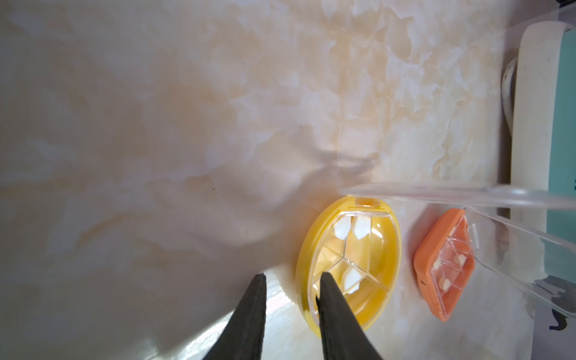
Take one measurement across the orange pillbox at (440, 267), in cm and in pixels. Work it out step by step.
Real span: about 7.3 cm
Edge pixels: (424, 299), (466, 219)
Span in pixels = sqrt((466 - 424)^2 + (299 - 219)^2) = 90 px
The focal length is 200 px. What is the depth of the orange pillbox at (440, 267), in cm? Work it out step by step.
Distance from the camera = focal length * real span / span in pixels = 200 * 7.3 / 90 = 16.2 cm
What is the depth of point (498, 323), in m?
0.283
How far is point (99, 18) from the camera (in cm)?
6.3
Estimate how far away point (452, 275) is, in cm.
17.7
